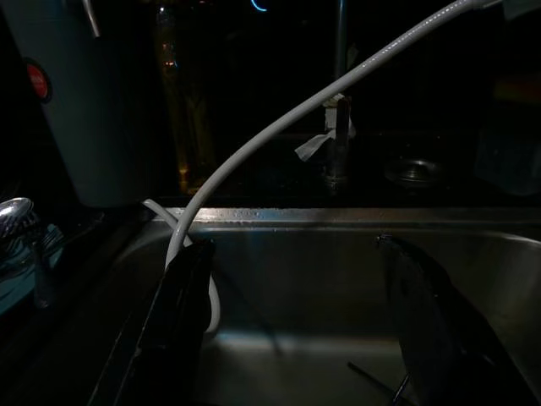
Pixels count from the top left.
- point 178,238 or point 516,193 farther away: point 516,193
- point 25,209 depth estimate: 36.8 cm
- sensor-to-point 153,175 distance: 45.7 cm
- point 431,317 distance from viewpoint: 7.5 cm
